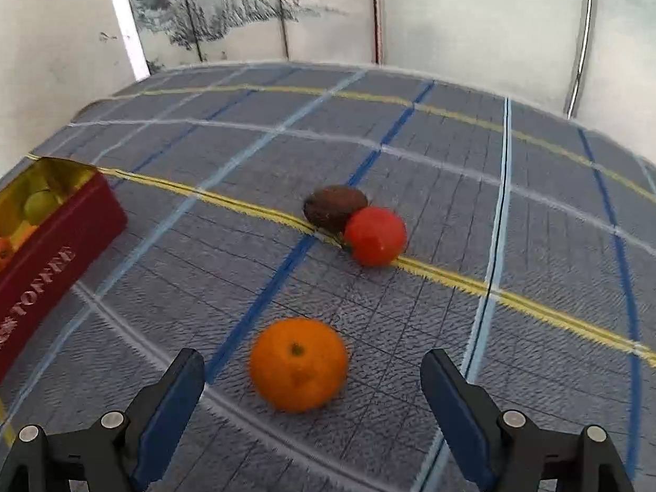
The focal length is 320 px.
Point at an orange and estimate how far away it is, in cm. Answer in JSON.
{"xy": [299, 364], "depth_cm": 10.9}
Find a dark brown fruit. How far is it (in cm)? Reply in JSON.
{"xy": [334, 207], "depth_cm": 17.0}
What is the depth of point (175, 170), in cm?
25.9
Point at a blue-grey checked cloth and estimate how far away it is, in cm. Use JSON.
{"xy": [552, 235], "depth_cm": 17.1}
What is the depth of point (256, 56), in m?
1.078
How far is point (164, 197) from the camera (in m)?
0.233
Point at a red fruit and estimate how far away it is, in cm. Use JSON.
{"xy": [375, 236], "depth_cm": 15.3}
